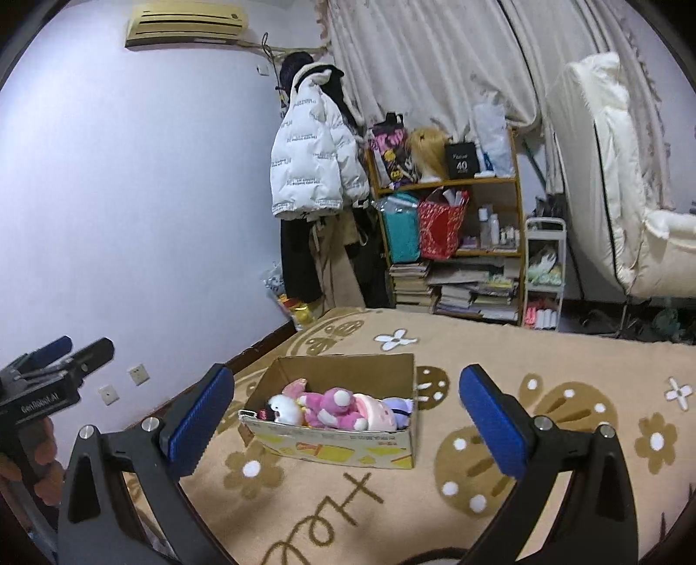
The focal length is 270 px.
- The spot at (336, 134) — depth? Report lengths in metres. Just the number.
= 1.08
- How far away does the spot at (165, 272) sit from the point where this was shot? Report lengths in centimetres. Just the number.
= 106
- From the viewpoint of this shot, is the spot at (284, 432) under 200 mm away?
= nope
